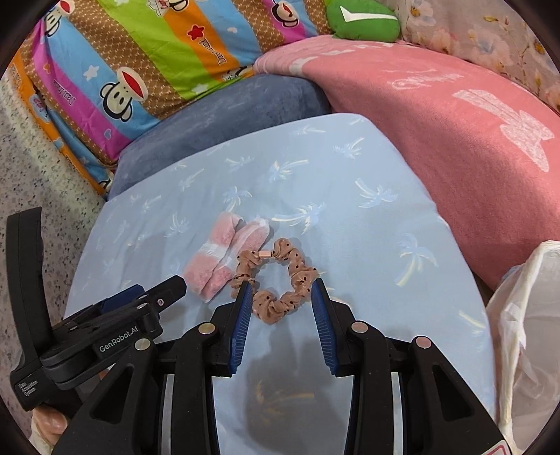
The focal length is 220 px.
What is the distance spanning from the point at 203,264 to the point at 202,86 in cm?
83.5

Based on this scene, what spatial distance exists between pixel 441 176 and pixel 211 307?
1.294 ft

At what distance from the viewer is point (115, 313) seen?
0.090m

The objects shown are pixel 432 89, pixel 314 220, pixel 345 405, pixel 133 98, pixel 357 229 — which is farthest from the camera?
pixel 133 98

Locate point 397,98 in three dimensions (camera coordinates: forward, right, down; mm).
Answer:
(287, 204, -243)

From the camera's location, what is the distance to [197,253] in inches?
8.81

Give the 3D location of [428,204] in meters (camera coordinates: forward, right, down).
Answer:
(0.191, 0.157, -0.034)

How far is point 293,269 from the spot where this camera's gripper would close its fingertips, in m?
0.053

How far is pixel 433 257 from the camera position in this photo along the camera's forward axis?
0.160 metres

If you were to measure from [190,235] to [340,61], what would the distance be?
0.550m

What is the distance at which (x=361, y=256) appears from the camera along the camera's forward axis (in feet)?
0.600

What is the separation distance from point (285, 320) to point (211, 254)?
102mm

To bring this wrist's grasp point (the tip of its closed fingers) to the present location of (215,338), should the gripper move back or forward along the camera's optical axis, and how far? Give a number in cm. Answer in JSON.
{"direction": "back", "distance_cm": 5.5}

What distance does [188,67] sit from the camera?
583 millimetres

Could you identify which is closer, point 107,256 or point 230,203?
point 230,203

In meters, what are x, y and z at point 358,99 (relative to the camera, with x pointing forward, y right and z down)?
(0.390, 0.171, -0.300)

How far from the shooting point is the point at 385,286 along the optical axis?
0.161 meters

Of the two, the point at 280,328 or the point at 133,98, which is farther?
the point at 133,98

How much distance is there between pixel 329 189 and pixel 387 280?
0.398 feet

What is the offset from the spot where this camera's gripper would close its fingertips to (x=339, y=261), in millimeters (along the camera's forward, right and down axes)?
(57, 50, -14)

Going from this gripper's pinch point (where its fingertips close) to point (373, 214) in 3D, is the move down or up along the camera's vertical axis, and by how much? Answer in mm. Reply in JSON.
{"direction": "up", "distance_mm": 58}

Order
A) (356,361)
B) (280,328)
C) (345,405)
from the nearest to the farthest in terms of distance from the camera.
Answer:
(356,361) < (345,405) < (280,328)

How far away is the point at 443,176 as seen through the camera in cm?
28.2

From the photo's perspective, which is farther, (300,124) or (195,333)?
(300,124)

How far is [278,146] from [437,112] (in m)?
0.266

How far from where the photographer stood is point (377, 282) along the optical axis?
0.542 feet

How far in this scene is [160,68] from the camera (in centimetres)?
52.8
